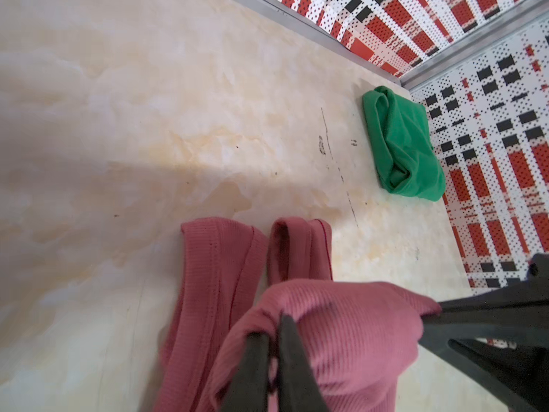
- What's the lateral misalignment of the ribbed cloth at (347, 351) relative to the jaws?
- 30 millimetres to the right
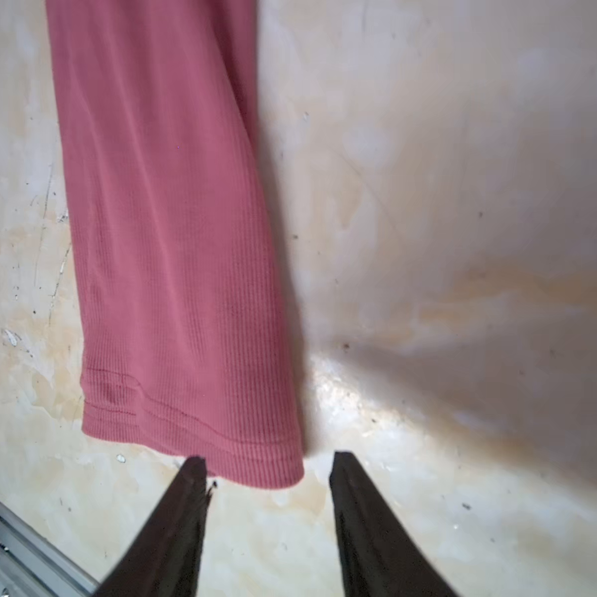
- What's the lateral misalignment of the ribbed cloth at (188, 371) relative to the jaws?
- 33 millimetres to the left
